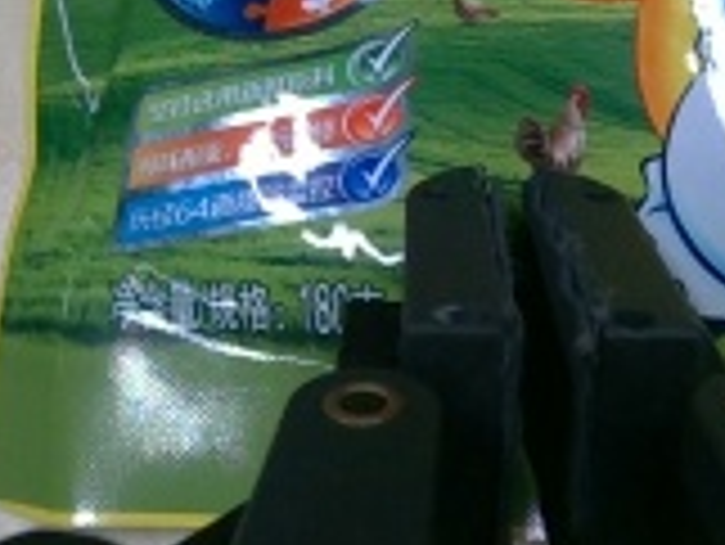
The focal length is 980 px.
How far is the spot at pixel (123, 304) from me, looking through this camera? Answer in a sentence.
The spot at pixel (123, 304) has a depth from the camera of 4.0 in.

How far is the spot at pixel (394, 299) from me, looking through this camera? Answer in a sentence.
The spot at pixel (394, 299) has a depth from the camera of 3.7 in.

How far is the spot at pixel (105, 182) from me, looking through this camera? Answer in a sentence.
The spot at pixel (105, 182) has a depth from the camera of 4.2 in.

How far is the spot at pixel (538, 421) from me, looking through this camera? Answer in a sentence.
The spot at pixel (538, 421) has a depth from the camera of 3.2 in.

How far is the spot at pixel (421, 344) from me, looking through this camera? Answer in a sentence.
The spot at pixel (421, 344) has a depth from the camera of 2.8 in.

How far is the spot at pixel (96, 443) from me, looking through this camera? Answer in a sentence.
The spot at pixel (96, 443) has a depth from the camera of 4.0 in.

